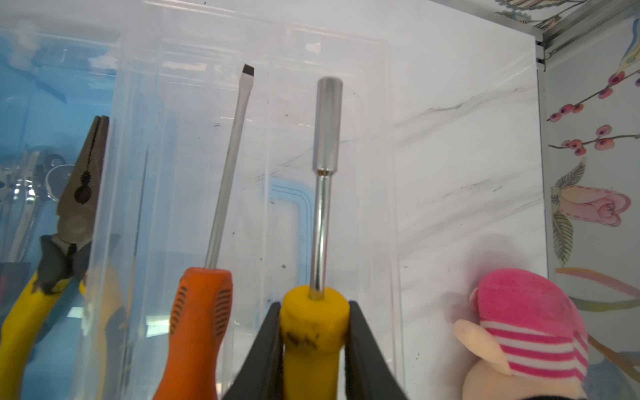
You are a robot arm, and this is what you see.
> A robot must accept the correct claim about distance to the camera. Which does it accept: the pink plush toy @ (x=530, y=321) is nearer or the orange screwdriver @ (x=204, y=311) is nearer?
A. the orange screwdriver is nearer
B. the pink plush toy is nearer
A
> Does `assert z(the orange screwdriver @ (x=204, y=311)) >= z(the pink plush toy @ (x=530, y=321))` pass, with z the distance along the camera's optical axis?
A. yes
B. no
B
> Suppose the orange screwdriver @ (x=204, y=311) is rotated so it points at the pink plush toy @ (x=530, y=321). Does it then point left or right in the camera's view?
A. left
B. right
B
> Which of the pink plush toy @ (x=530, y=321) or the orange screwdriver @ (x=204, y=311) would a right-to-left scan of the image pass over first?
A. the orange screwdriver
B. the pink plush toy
B
